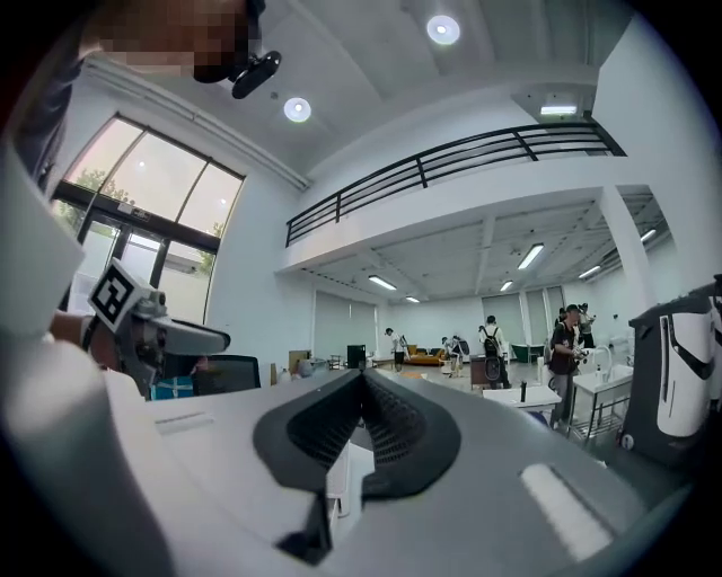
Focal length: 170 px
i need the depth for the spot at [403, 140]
8.2 ft

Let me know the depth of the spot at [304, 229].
11.3 ft

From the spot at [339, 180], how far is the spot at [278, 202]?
5.0 ft

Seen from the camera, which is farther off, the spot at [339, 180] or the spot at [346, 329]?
the spot at [346, 329]

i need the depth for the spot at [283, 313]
11.0 ft

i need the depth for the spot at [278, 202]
11.5 ft

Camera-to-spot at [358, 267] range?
12.4 ft

